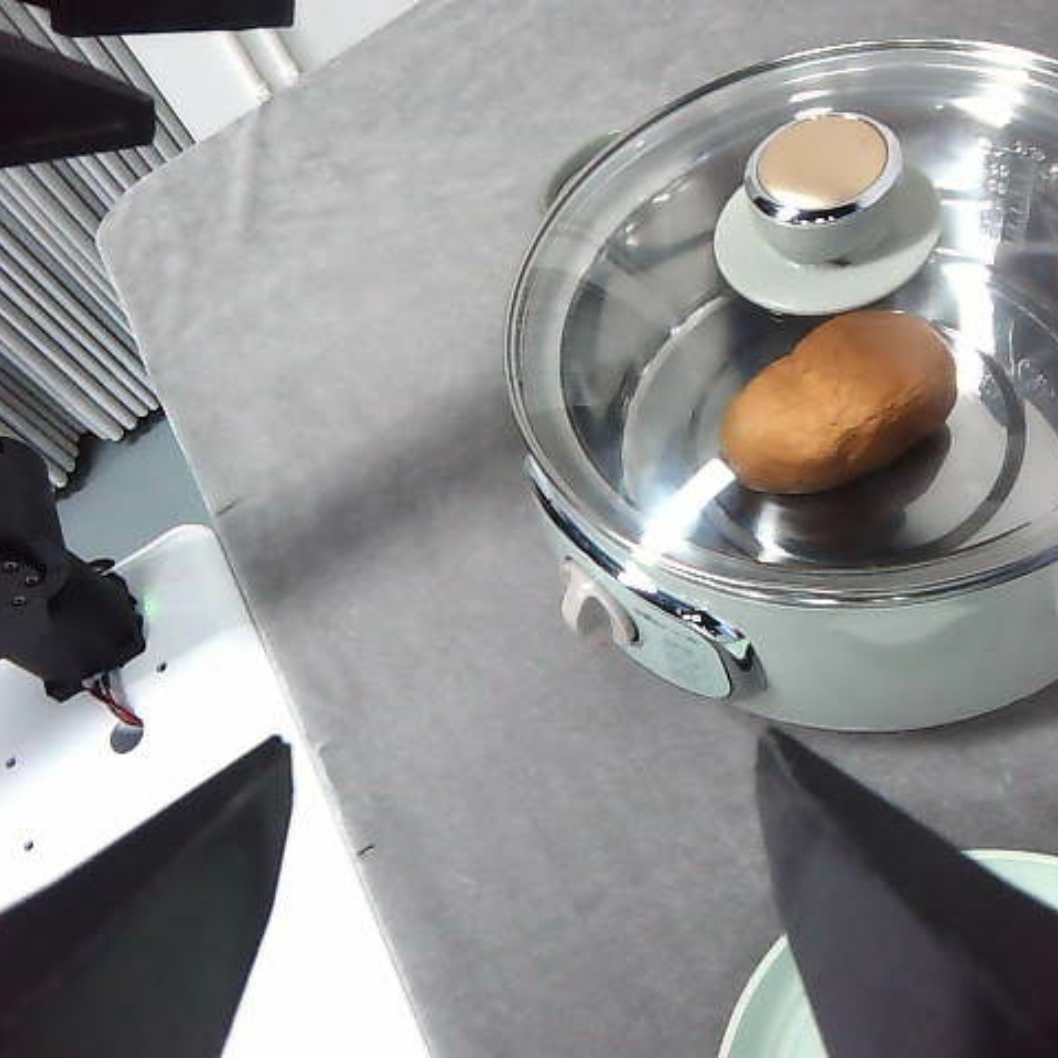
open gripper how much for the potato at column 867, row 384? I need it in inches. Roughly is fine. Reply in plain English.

The real width of the potato at column 867, row 384 is roughly 2 inches.

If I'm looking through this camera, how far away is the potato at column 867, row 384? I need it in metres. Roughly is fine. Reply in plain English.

Measured from the camera, the potato at column 867, row 384 is 0.37 metres away.

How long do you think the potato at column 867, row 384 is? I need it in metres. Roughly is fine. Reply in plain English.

The estimate for the length of the potato at column 867, row 384 is 0.09 metres.

